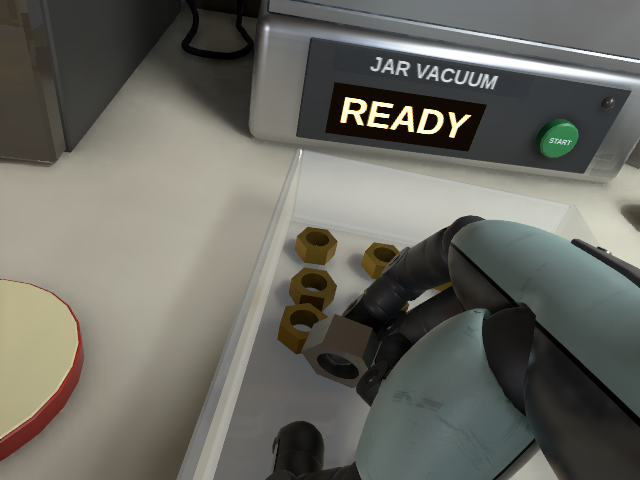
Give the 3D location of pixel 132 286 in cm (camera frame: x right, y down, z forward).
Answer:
(-7.3, 1.8, 18.2)

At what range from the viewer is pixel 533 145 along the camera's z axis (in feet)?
1.000

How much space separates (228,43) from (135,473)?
40.9 cm

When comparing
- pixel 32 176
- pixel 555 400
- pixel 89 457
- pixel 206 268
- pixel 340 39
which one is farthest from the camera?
pixel 340 39

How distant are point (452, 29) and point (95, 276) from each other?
22.6 cm

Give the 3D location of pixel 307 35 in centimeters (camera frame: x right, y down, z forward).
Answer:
(-0.7, -11.3, 25.7)

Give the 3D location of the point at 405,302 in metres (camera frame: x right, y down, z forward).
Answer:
(0.029, 0.021, 0.156)

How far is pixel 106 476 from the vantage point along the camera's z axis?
126 mm

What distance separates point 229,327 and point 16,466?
74 millimetres

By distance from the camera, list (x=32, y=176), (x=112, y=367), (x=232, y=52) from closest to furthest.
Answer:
(x=112, y=367) < (x=32, y=176) < (x=232, y=52)

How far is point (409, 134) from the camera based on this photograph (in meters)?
0.294

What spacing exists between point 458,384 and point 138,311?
13.4 centimetres

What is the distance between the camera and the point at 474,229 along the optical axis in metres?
0.107

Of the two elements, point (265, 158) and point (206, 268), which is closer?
point (206, 268)

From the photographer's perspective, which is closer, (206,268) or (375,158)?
(206,268)

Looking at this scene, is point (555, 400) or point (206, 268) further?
point (206, 268)

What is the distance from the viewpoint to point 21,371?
0.448ft

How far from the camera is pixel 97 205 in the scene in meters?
0.218

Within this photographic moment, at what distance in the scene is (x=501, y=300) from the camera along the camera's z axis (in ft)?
0.271

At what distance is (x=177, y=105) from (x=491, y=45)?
204mm

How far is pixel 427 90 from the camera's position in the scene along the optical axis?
0.912 feet

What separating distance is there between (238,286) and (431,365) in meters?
0.126

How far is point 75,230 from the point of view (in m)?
0.202
